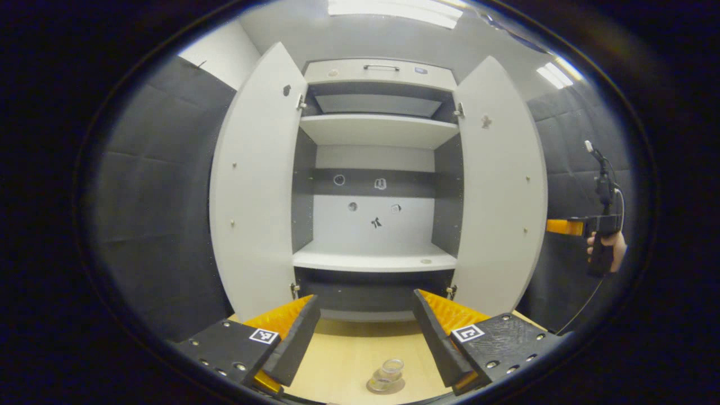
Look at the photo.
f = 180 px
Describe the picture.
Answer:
A fisheye view shows an open white and grey cabinet with black and orange gripper jaws in front and a clear round object on a light wooden surface.
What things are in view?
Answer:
Open cabinet, gripper jaws, clear round object, hand holding a device
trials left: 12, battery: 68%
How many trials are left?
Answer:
12 trials
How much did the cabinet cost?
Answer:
Can't tell from the photo
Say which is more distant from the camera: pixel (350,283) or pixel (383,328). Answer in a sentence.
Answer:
I think pixel (350,283).
